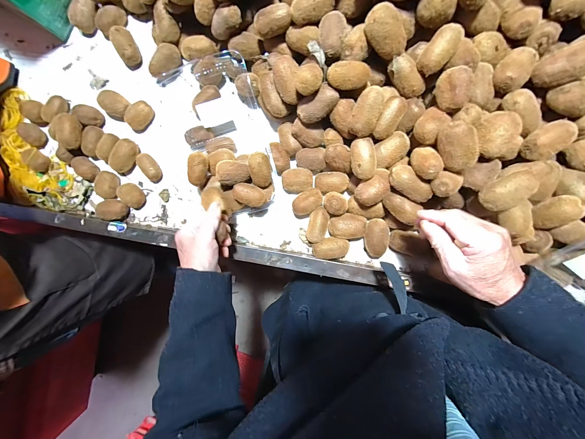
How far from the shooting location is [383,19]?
0.34m

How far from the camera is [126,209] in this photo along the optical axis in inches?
20.66

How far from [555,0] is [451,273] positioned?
0.39m

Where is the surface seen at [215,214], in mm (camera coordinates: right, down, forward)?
(-116, -7, 373)

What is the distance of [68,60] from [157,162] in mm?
340

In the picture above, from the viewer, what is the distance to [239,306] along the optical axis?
1.32 meters

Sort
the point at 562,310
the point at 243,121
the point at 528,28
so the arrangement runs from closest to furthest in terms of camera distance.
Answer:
1. the point at 562,310
2. the point at 528,28
3. the point at 243,121

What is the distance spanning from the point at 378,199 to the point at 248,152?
26.6 centimetres

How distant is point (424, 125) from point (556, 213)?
23.3 centimetres

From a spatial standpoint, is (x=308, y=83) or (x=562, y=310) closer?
(x=562, y=310)

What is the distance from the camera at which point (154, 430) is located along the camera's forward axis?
11.91 inches

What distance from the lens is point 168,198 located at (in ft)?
1.72

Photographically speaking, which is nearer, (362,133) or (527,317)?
(527,317)

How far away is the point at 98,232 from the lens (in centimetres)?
51.0

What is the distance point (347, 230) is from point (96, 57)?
680 mm

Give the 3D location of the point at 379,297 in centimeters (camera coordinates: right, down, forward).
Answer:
(14.5, 12.8, 40.6)

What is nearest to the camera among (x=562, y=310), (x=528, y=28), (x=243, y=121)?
(x=562, y=310)

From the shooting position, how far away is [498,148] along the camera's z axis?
0.34 meters

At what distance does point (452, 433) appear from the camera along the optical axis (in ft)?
0.57

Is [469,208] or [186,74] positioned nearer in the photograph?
[469,208]

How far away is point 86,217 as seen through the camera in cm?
54.4

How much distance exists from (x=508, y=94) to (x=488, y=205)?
0.16 m

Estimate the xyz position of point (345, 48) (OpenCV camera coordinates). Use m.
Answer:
(0.079, -0.256, 0.368)
